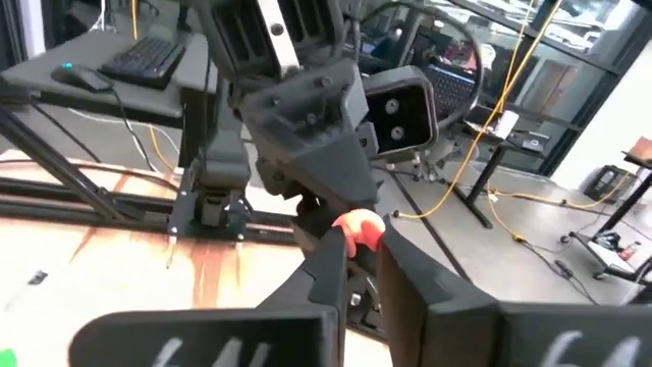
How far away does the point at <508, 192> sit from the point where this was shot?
About 3.98 m
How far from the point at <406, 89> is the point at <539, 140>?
About 3.01 m
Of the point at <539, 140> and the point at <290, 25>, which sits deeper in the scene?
The point at <539, 140>
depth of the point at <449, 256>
About 2.40 m
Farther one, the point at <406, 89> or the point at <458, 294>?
The point at <406, 89>
